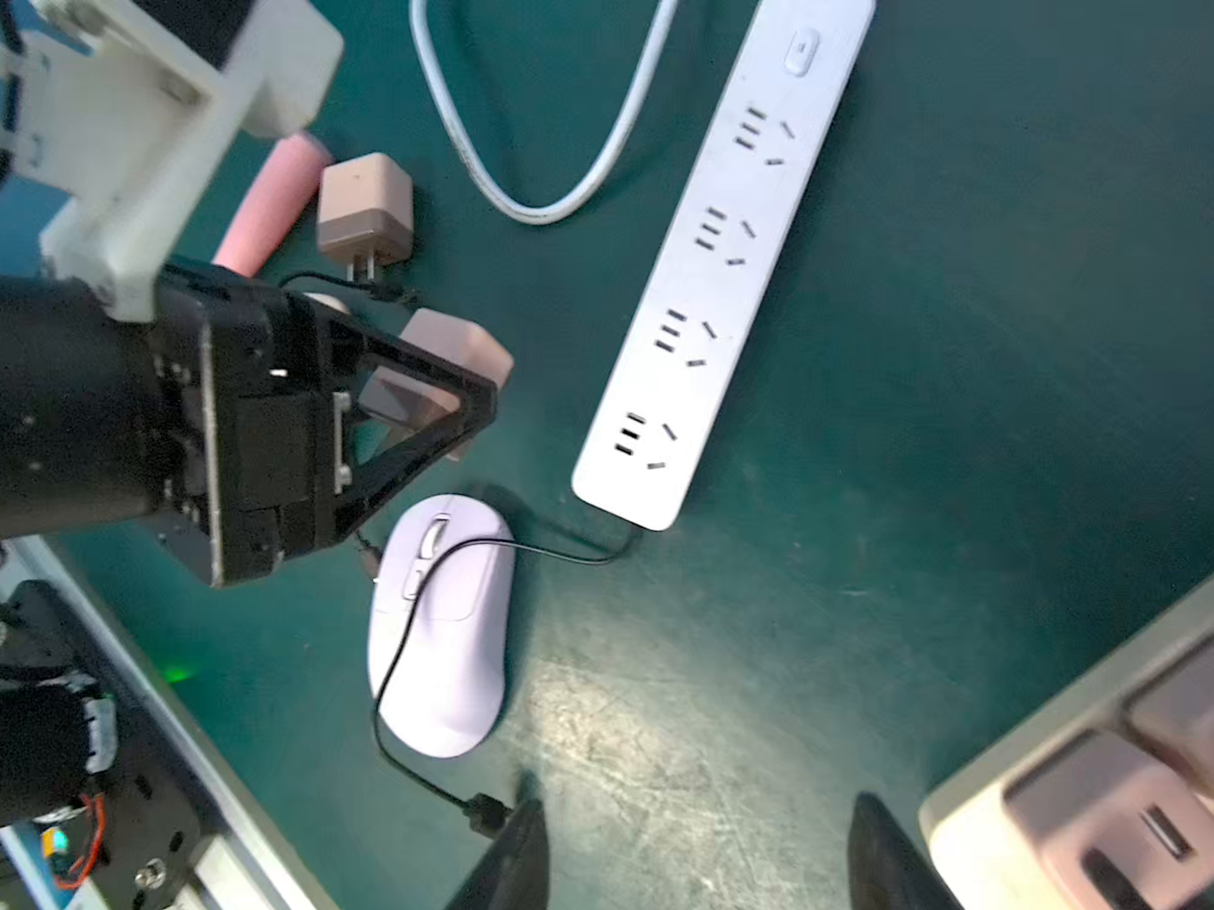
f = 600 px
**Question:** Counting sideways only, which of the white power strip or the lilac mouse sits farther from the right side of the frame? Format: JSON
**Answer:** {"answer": "the lilac mouse"}

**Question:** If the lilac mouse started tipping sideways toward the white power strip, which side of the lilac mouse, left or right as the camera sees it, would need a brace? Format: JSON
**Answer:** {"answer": "right"}

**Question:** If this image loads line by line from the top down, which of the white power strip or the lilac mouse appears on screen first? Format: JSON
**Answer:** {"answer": "the white power strip"}

